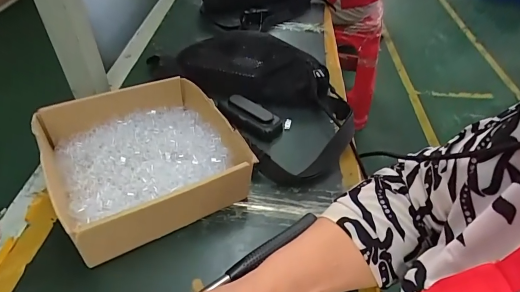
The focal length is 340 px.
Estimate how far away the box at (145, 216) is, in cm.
43.2
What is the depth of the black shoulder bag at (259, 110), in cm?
54.5
